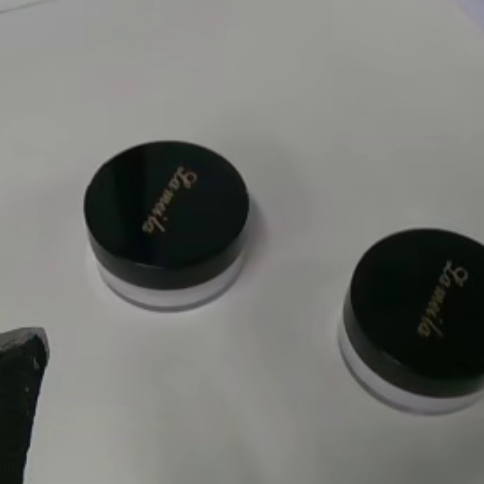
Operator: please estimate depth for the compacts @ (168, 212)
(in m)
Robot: About 0.22m.
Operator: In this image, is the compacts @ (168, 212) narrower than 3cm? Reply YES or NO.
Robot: NO
